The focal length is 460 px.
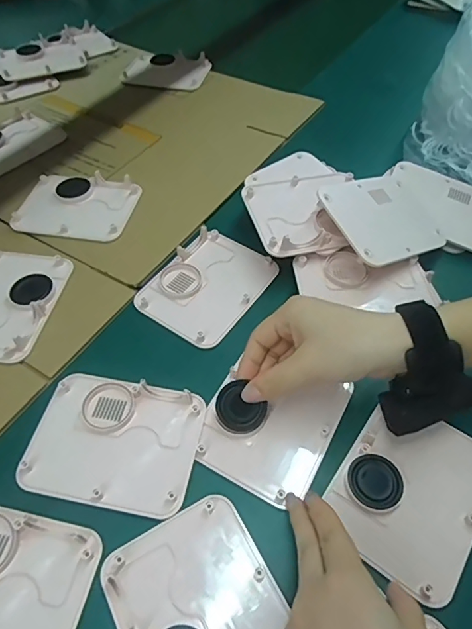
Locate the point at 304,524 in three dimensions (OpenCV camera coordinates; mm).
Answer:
(44, 136, 294)

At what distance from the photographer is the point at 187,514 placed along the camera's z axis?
0.318 m

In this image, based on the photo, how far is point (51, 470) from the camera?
337 millimetres

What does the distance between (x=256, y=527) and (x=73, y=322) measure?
23.9cm

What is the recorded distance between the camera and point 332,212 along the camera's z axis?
419mm

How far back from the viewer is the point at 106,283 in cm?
44.5

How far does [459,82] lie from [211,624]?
1.869 feet

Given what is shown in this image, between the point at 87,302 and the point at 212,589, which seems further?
the point at 87,302

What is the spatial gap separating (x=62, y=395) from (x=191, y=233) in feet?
0.677

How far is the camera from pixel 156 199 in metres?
0.523

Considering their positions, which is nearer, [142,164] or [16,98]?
[142,164]

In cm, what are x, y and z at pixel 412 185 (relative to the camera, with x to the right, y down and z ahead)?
(19.2, -14.1, 49.6)

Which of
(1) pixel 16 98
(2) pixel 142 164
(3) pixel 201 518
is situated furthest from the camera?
(1) pixel 16 98

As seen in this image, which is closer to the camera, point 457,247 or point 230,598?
point 230,598

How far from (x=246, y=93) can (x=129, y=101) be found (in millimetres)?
171

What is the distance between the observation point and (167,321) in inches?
16.58

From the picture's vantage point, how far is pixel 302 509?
30.6 centimetres

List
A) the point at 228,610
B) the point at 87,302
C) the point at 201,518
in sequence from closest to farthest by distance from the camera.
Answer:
the point at 228,610, the point at 201,518, the point at 87,302

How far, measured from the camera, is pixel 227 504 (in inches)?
12.76

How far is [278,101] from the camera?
0.645 metres

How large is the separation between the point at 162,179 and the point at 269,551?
1.376 feet

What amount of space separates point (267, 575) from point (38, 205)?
434 mm

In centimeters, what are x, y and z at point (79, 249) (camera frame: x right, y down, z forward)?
(-16.2, -6.8, 47.1)
